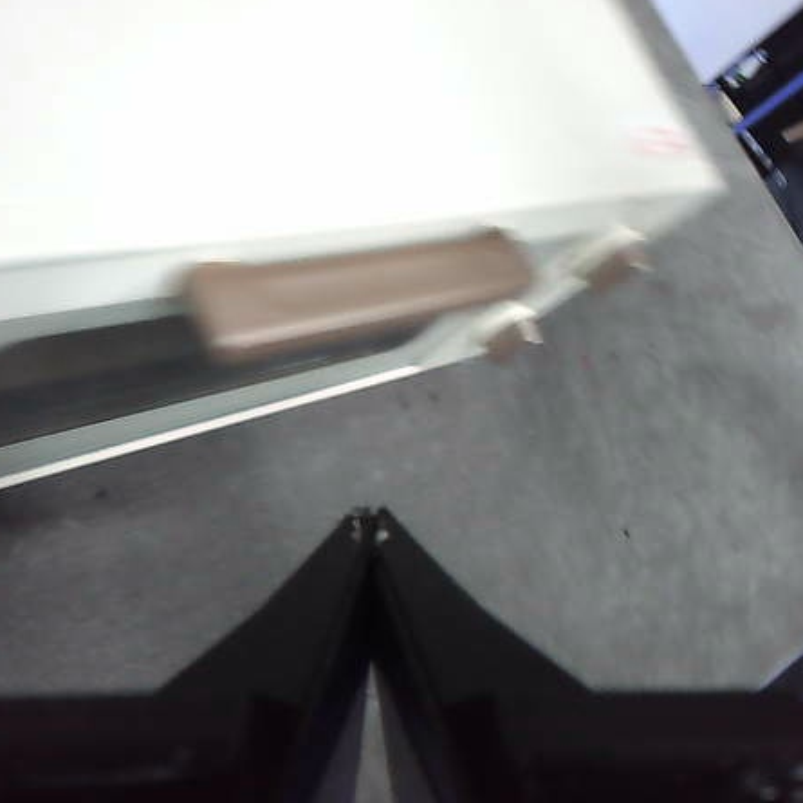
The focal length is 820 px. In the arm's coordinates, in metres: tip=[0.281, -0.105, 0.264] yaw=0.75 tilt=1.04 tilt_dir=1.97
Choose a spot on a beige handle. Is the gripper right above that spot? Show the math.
Beige handle: at (257, 311)
Spot straight below the gripper: (32, 780)
Offset right in the image: about -0.002 m
Offset up in the image: about 0.086 m
Image right, in the arm's axes = (cos(yaw), sin(yaw)) = (cos(0.75), sin(0.75)) = (0.732, 0.682)
Image up, in the arm's axes = (-sin(yaw), cos(yaw)) = (-0.682, 0.732)
Move = offset right * image right + offset up * image up = -0.002 * (0.732, 0.682) + 0.086 * (-0.682, 0.732) = (-0.060, 0.062) m
Target = tip + move = (0.281, -0.105) + (-0.060, 0.062) = (0.221, -0.043) m
Length of the move = sqrt((-0.060)^2 + 0.062^2) = 0.086 m
Lined up (within 0.02 m)? 0.086 >= 0.02, so no
